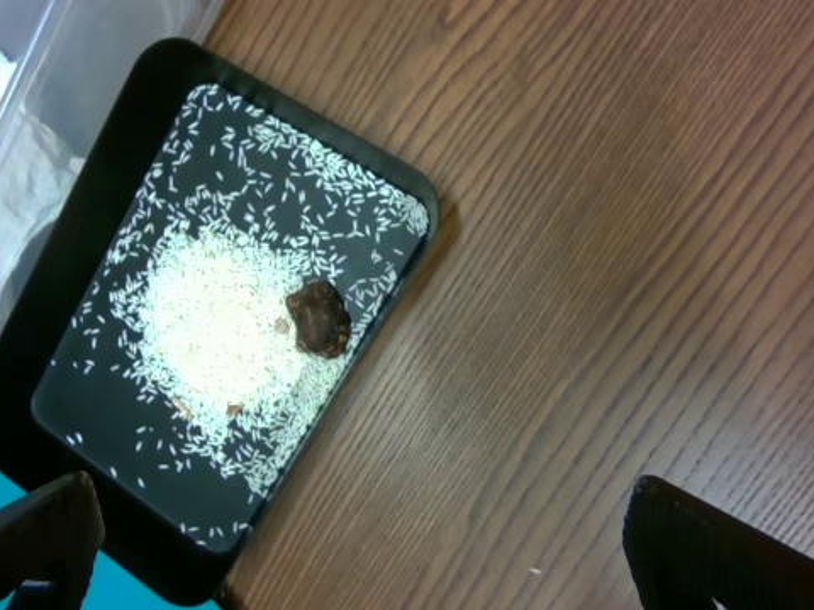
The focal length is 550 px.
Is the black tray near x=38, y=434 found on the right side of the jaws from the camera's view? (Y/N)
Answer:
N
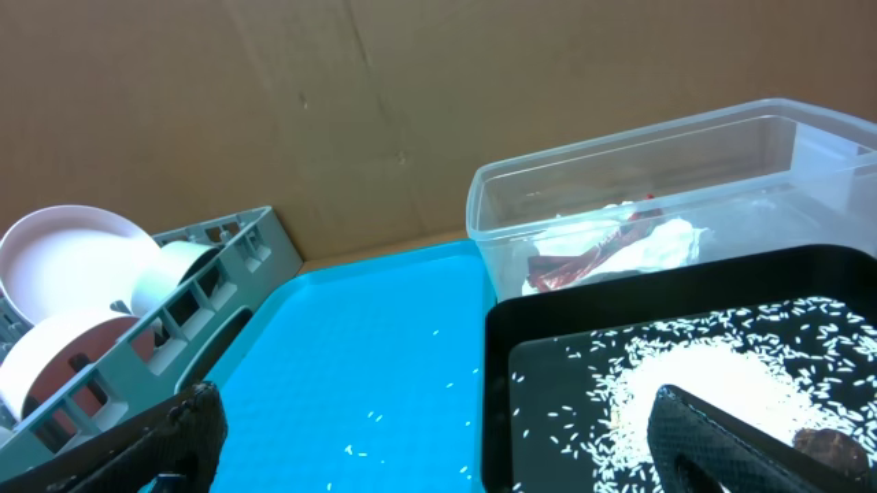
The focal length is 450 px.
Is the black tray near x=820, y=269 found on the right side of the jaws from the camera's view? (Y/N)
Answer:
Y
